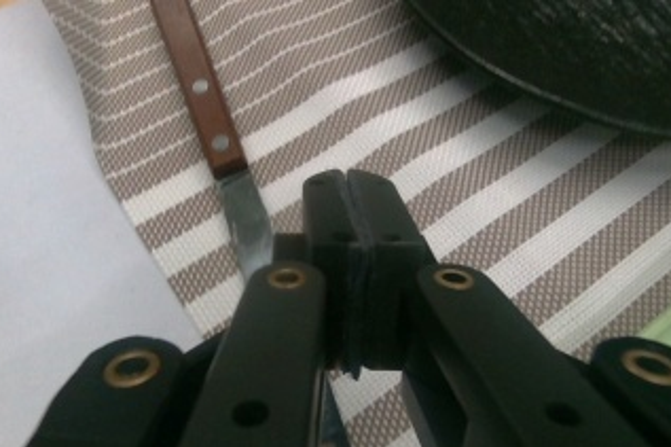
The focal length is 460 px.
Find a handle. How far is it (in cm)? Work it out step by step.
Pixel: (200, 83)
Edge pixels: (182, 91), (217, 79)
Size in the image = √((217 - 182)² + (91 - 79)²) = 37 px
Actual size ≈ 1.4 cm
Depth = focal length · actual size / size in the image = 460 · 1.4 / 37 = 17.4 cm
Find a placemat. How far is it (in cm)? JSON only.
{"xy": [597, 215], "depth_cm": 15.5}
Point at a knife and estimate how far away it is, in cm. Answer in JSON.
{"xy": [180, 32], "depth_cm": 18.6}
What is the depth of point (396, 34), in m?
0.191
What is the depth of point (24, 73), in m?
0.186
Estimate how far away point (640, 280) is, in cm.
14.4
